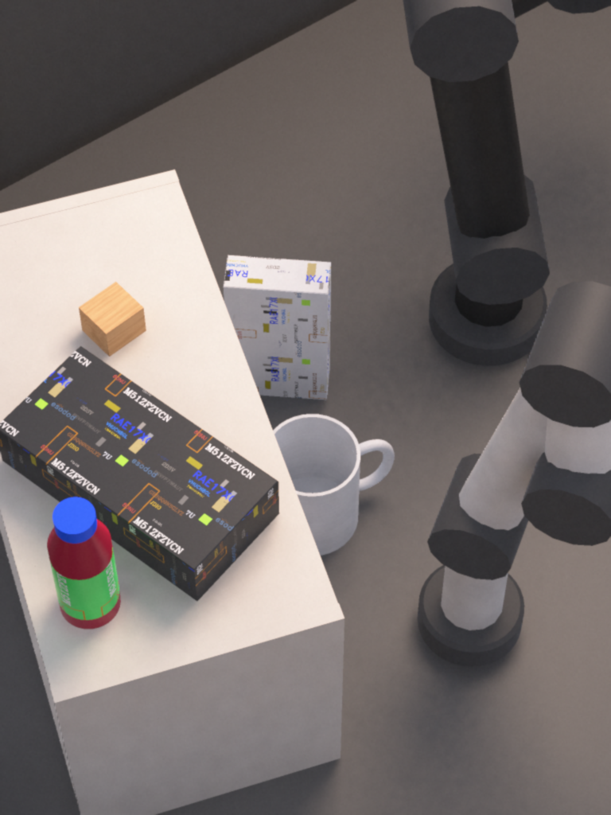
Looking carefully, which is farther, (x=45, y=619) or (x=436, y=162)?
(x=436, y=162)

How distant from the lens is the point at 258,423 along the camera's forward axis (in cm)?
164.3

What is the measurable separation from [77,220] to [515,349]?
0.452m

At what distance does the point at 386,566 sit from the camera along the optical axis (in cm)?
186.0

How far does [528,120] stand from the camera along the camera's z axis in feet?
7.052

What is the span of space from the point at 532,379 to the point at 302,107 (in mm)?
798

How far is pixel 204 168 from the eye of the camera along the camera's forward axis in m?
2.115

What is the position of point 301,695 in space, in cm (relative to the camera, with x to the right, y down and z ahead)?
(-0.3, 22.5, 163.3)

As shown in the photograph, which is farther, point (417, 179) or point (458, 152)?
point (417, 179)

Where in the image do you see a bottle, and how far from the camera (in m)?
(83,565), 1.467 m

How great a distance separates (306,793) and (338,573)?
0.694 ft

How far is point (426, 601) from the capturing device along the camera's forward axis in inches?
70.89

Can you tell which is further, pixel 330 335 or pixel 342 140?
pixel 342 140

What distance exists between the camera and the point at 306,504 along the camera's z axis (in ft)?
5.879

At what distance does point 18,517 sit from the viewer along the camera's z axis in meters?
1.596

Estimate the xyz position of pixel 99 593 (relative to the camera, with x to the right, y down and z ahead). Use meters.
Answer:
(-0.149, 0.134, 1.504)

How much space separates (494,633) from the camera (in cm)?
178.3

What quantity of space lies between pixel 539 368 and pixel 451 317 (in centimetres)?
55.1
